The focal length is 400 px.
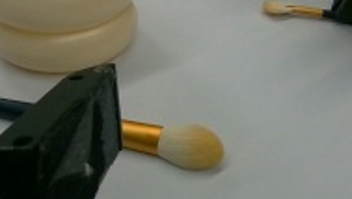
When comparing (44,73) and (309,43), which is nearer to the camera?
(44,73)

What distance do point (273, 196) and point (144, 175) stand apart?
0.069 meters

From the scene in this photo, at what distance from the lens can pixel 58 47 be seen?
26.3 cm

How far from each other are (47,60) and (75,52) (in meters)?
0.018

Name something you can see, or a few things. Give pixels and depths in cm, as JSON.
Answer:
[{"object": "small brush", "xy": [291, 8], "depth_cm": 35.6}, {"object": "large brush", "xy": [166, 142], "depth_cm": 22.5}]

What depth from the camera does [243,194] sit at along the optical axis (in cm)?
21.7

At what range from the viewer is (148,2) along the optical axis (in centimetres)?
36.5

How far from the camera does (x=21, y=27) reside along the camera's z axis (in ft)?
0.839

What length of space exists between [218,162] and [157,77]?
0.083 meters

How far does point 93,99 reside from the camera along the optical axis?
0.282ft

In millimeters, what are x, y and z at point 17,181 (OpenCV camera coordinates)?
(-25, 13, 71)

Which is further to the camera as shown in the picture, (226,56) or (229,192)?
(226,56)

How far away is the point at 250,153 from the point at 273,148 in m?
0.015

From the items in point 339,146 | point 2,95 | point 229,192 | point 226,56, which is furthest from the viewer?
point 226,56

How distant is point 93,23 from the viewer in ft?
0.859

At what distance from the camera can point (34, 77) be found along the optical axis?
0.918 ft

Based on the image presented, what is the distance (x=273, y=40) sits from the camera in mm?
328

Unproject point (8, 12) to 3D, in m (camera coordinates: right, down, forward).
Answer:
(-0.097, -0.052, 0.250)
